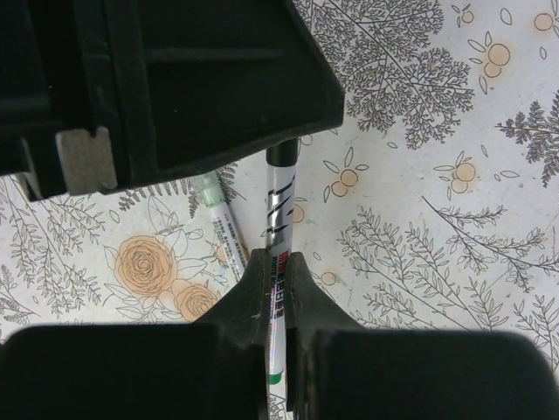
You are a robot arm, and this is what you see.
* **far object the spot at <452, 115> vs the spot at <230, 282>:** the spot at <230, 282>
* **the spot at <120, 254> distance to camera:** 23.5 centimetres
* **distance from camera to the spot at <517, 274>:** 20.2 centimetres
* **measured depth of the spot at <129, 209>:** 23.0 centimetres
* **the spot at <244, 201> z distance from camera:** 21.8 centimetres
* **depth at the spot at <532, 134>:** 19.1 centimetres
